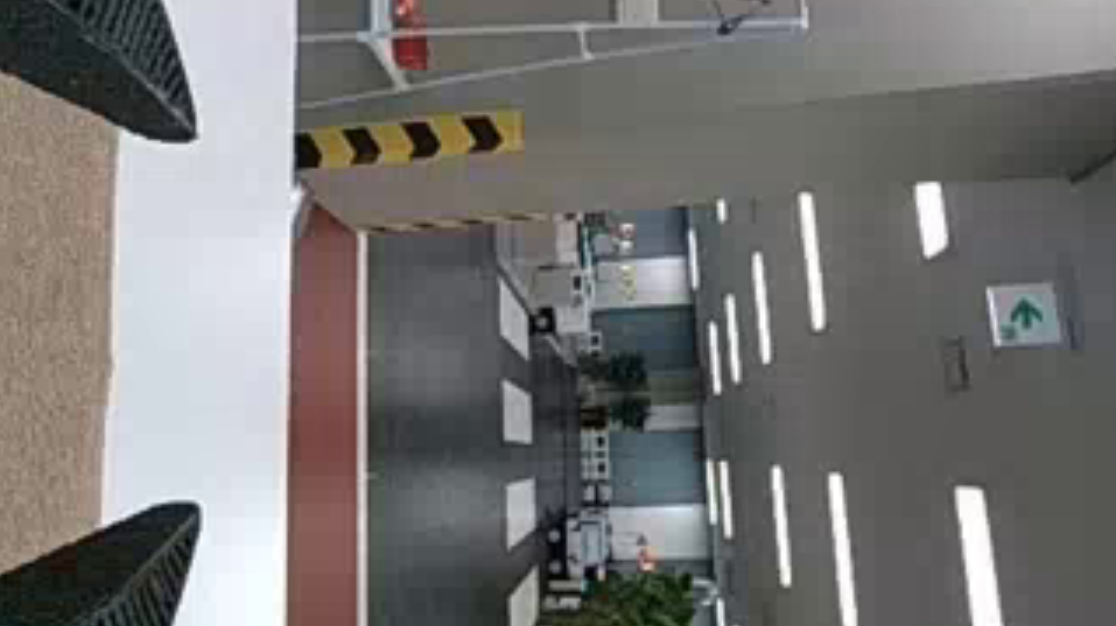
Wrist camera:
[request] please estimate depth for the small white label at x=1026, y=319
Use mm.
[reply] 2768 mm or so.
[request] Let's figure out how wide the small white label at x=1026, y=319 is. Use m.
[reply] It's about 0.23 m across.
